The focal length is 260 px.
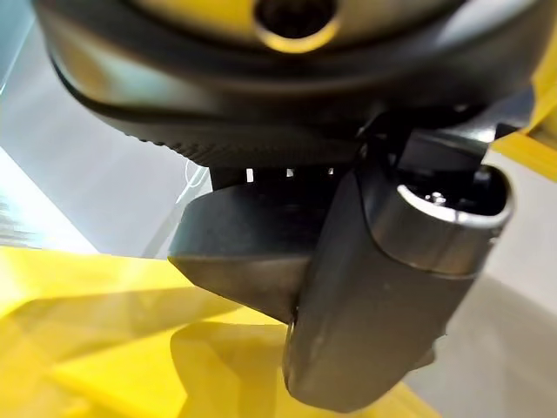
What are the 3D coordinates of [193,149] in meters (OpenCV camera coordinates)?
(-0.025, -0.018, 0.066)

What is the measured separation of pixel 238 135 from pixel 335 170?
3.1 cm

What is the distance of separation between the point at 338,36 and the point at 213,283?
2.89 inches

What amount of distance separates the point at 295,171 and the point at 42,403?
142 millimetres

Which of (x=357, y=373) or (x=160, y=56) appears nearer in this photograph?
(x=160, y=56)

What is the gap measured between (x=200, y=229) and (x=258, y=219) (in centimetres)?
2.3

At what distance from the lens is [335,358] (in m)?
0.07

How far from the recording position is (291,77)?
4.5 centimetres

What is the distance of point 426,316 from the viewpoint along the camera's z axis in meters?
0.06

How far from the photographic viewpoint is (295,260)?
7.0 centimetres

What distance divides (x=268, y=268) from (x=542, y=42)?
0.238ft

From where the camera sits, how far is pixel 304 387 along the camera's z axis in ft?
0.28

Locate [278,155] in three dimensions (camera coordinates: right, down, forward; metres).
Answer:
(-0.003, -0.016, 0.066)

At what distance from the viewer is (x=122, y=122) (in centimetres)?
5.7

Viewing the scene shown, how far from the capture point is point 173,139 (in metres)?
0.06

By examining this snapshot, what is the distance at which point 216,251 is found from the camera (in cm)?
7.9

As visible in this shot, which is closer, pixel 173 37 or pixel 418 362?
pixel 173 37

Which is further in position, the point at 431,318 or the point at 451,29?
the point at 431,318

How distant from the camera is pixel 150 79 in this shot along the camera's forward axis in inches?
1.88

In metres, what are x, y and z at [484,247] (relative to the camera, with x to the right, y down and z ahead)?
(0.038, 0.005, 0.052)
